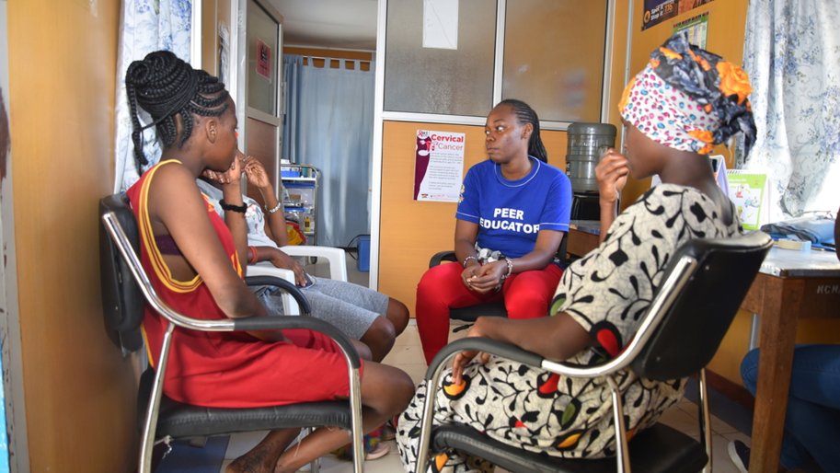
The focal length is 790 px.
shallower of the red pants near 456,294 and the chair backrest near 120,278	chair backrest
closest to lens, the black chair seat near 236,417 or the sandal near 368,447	black chair seat
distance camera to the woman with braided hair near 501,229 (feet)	9
